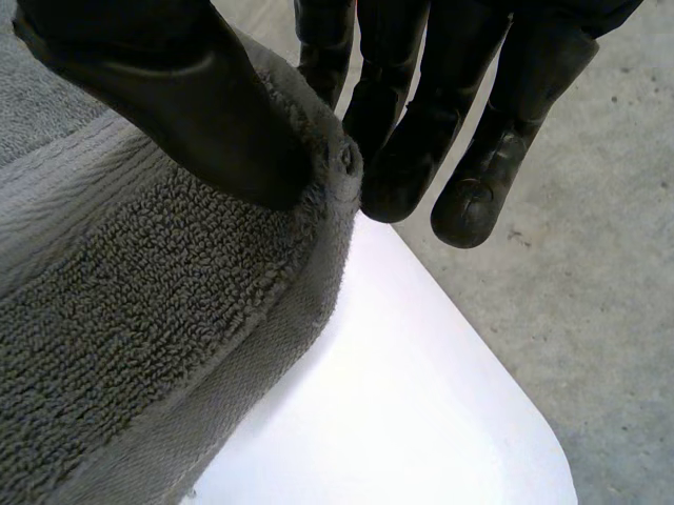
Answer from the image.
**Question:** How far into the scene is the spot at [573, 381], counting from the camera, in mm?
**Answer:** 481 mm.

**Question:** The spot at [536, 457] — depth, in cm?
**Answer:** 40.3 cm.

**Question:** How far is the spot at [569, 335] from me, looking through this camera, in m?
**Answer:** 0.473 m.

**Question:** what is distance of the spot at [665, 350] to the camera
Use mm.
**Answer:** 441 mm.

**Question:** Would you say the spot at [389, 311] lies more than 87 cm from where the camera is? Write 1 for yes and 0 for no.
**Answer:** 0

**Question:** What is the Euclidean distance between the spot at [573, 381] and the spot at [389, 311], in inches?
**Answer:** 11.0 in.

